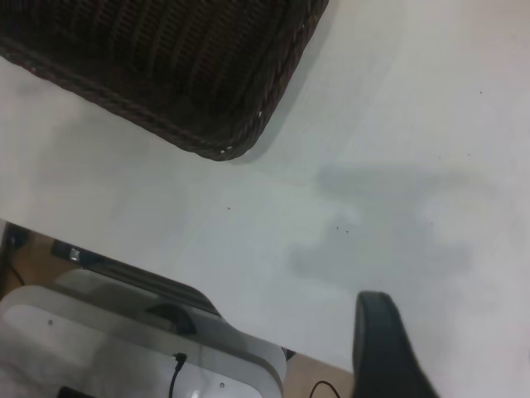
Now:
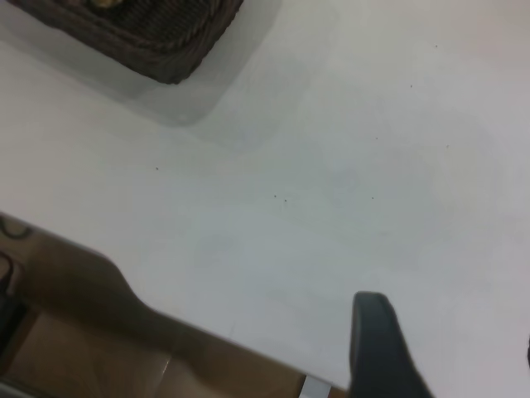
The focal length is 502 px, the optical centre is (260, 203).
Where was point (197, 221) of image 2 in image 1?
[270, 256]
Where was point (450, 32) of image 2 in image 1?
out of view
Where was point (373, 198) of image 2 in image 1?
[433, 225]
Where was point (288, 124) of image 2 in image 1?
[350, 152]
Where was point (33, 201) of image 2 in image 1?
[132, 245]
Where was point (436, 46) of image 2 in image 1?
[515, 40]
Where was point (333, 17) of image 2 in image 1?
[398, 14]
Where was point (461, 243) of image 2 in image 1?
[518, 265]
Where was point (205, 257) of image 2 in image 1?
[279, 288]
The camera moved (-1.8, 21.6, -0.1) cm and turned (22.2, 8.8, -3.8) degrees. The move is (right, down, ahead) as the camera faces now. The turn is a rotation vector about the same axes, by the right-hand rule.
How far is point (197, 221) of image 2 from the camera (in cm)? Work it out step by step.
Match in image 1: (270, 256)
Lens distortion: small
Without the rotation = (270, 256) rotated by (-22.2, -8.8, 3.8) degrees = (177, 472)
Disparity in y = 472 - 221 = 251 px
Pixels from centre = 472 - 203 = 269 px
Depth = (focal length · move down - pixels from centre · move ahead) / disparity = (502 · 21.6 - 269 · (-0.1)) / 251 = (10843.2 - (-26.9)) / 251 = 10870.1 / 251 = 43.3 cm
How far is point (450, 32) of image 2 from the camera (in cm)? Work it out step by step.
Match in image 1: out of view, so can't triangulate
Estimated depth ≈ 52.6 cm
